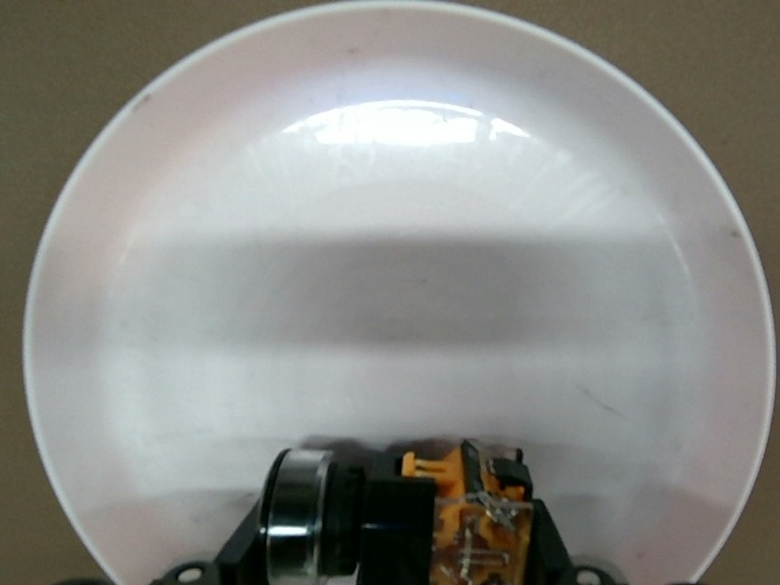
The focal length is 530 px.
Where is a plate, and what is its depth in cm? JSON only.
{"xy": [377, 224], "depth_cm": 13.8}
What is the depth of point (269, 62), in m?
0.118
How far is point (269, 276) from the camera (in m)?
0.142
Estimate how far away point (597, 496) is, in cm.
15.3
